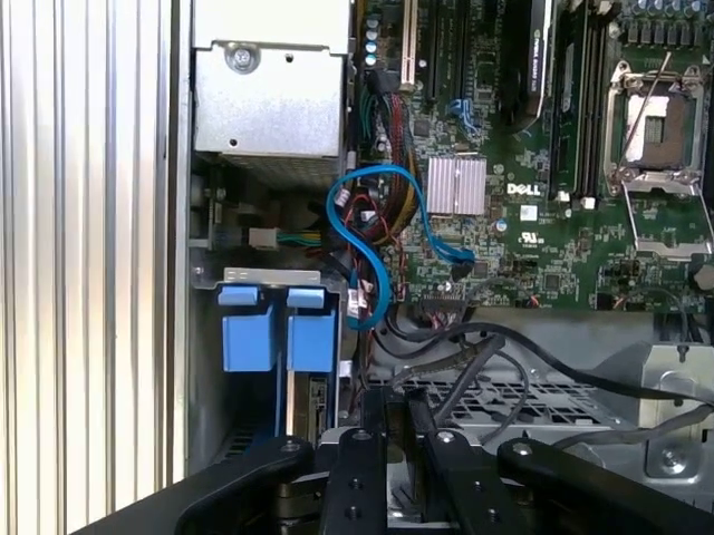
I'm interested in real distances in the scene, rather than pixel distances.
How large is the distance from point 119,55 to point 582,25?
349 mm

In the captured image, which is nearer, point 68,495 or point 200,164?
point 200,164

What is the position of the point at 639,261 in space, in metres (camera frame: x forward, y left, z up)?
(0.348, -0.226, 0.010)

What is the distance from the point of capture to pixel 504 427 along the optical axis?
26.8cm

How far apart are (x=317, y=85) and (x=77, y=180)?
0.26m

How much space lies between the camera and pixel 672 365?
270mm

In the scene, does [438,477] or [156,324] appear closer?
[438,477]

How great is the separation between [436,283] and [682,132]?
0.23 m

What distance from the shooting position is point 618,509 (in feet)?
0.28

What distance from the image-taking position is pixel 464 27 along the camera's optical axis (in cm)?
32.6

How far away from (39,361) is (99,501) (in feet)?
0.41

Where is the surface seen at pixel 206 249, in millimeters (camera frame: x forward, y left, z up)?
(211, 71, 12)

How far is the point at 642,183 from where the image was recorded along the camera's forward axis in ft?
1.10

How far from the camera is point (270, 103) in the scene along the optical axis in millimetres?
188

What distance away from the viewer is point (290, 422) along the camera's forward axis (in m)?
0.21

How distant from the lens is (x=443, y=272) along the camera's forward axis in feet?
1.12

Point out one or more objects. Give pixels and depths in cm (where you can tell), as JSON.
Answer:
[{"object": "cage", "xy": [502, 397], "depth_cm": 31.8}, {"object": "blue data cable", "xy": [383, 283]}]

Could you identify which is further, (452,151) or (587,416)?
(452,151)
